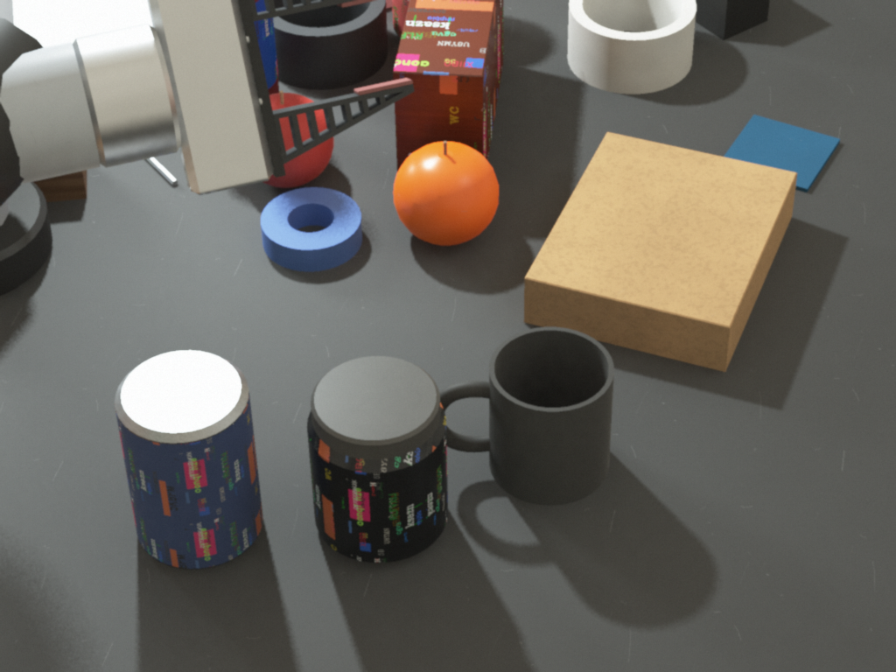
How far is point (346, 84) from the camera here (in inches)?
59.55

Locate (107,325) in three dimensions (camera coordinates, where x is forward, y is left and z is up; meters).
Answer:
(1.314, 0.223, 0.007)

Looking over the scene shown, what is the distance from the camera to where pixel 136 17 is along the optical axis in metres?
1.582

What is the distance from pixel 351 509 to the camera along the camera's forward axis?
112.2 centimetres

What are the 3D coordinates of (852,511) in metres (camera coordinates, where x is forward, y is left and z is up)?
(1.180, -0.238, -0.103)

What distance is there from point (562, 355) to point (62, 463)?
0.311m

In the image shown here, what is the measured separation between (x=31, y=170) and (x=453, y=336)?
1.130 feet

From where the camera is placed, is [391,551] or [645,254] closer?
[391,551]

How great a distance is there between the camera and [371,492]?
43.66 inches

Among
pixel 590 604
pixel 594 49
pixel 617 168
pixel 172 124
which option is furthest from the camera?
pixel 594 49

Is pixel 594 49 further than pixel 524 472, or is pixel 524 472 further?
pixel 594 49

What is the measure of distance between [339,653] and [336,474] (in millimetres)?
98

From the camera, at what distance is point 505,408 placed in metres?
1.151

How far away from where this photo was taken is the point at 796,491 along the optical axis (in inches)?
46.98

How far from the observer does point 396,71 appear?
1.358 m

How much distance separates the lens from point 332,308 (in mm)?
1324

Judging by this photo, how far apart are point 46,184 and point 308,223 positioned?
18.7 centimetres

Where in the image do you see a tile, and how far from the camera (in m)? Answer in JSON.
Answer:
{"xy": [784, 149], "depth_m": 1.441}
